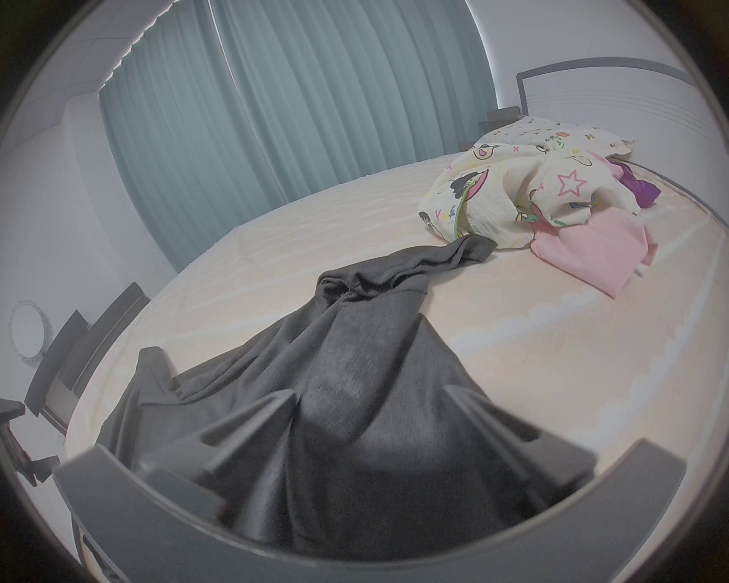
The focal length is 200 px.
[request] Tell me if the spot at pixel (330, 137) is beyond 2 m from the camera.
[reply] No.
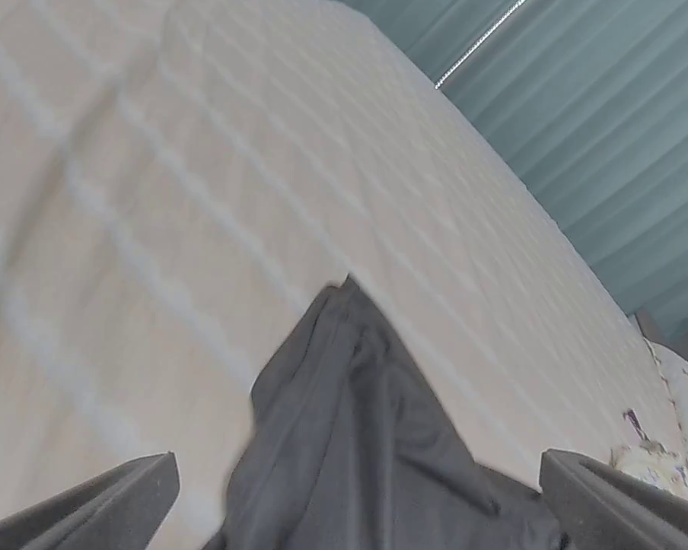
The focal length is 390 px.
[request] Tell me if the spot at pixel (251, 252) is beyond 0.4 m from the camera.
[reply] No.
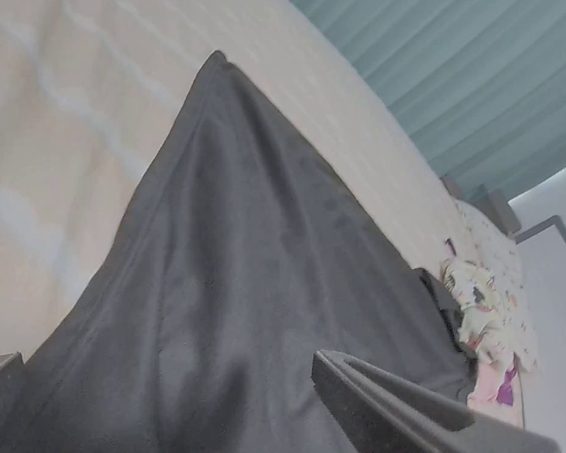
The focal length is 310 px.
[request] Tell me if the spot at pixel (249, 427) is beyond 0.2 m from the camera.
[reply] No.
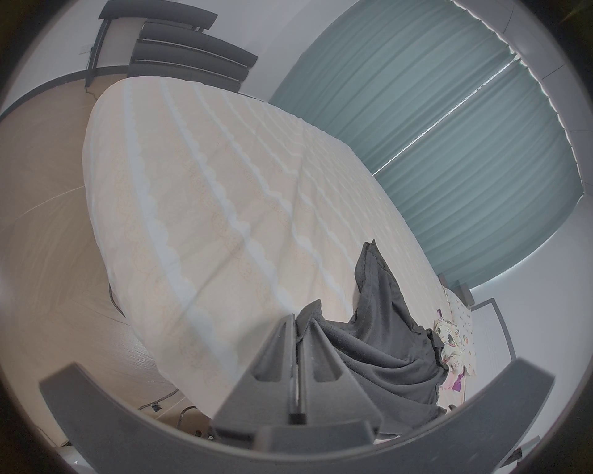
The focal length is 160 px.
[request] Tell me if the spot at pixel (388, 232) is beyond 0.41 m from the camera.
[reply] Yes.
